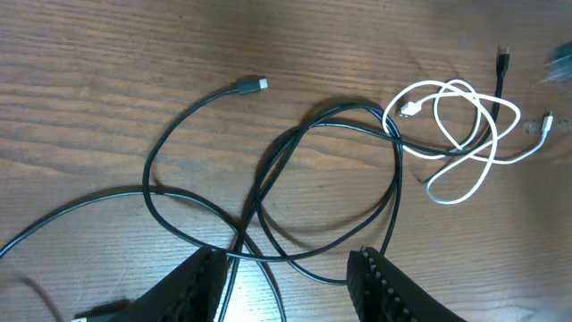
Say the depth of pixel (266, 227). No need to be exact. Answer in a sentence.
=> The image puts pixel (266, 227) at a depth of 26 centimeters.
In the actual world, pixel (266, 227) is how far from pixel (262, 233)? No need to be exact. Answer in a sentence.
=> Measured point to point, pixel (266, 227) and pixel (262, 233) are 1 centimeter apart.
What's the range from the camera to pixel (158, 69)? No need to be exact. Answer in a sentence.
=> The distance from the camera to pixel (158, 69) is 25 centimeters.
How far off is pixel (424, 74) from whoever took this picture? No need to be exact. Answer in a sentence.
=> The distance between the lens and pixel (424, 74) is 31 centimeters.
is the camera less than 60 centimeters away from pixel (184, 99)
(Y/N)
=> Y
